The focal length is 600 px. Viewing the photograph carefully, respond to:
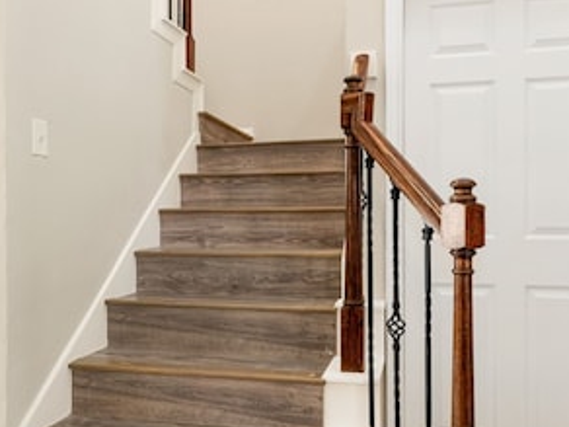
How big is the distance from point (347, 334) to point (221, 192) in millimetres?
1307

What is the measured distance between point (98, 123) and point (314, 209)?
1.00 metres

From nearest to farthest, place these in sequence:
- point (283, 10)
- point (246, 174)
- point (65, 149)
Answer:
point (65, 149)
point (246, 174)
point (283, 10)

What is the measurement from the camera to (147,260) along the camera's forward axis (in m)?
2.73

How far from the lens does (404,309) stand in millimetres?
2517

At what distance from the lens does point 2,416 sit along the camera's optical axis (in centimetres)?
196

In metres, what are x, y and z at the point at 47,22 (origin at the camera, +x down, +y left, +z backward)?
(-0.70, 0.87, -2.18)

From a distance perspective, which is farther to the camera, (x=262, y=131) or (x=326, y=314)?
(x=262, y=131)

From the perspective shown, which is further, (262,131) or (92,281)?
(262,131)

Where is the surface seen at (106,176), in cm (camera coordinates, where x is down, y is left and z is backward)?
(-16, 77, -258)

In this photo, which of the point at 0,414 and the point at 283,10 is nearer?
the point at 0,414

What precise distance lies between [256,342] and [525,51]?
1.58 metres

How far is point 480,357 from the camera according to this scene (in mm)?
2496

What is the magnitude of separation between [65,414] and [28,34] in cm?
138

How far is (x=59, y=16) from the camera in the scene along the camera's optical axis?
225cm

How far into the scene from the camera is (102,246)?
254cm

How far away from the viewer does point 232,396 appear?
213 cm

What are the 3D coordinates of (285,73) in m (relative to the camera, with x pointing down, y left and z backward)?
(-1.00, 0.00, -4.29)

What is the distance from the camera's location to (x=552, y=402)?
245 centimetres

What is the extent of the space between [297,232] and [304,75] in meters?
1.86

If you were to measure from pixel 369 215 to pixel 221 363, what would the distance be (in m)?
0.81

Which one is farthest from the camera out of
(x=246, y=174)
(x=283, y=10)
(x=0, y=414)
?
(x=283, y=10)

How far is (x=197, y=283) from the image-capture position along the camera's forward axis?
8.73ft
